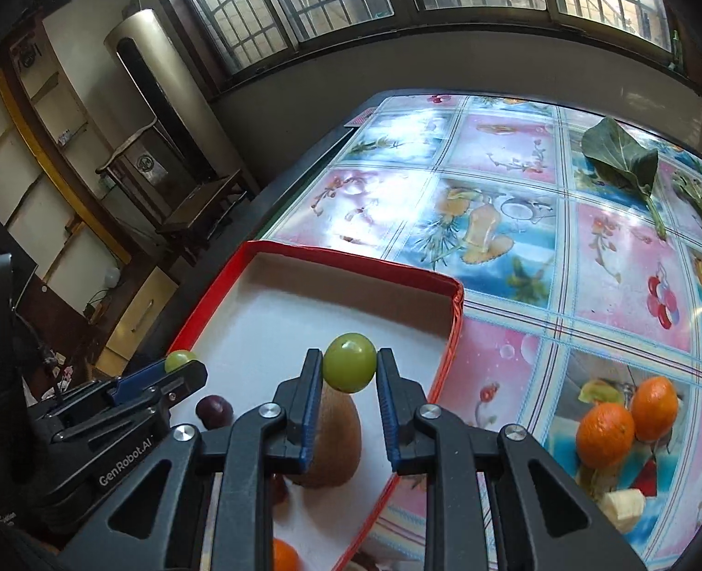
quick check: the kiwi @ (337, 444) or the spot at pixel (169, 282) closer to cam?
The kiwi @ (337, 444)
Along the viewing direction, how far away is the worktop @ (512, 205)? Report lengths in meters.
0.218 meters
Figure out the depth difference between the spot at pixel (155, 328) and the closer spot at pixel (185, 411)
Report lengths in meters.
0.080 meters
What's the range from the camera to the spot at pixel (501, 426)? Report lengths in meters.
0.128 meters
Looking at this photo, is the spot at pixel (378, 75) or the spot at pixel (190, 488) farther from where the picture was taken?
The spot at pixel (378, 75)
